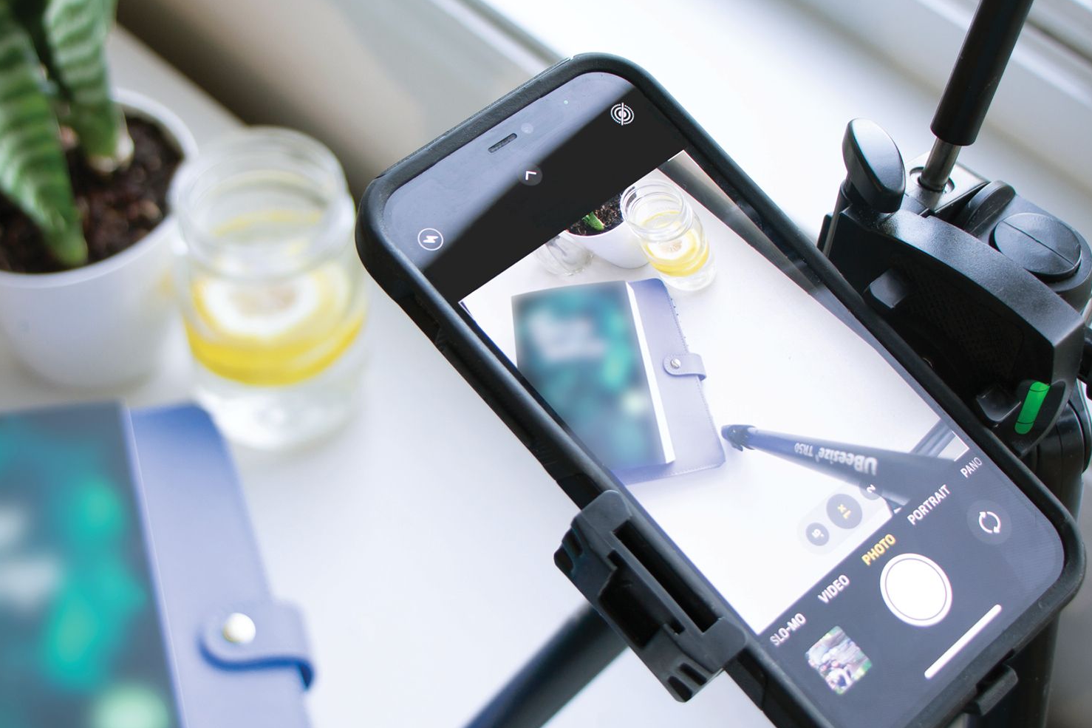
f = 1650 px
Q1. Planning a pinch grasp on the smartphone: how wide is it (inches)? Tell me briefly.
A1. 2.9 in wide.

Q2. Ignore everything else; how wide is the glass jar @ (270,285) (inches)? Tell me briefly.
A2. It measures about 2.3 in.

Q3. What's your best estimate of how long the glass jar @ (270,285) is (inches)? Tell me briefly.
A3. 4.1 in, roughly.

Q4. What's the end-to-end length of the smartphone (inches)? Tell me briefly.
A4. Around 6.5 in, longest side.

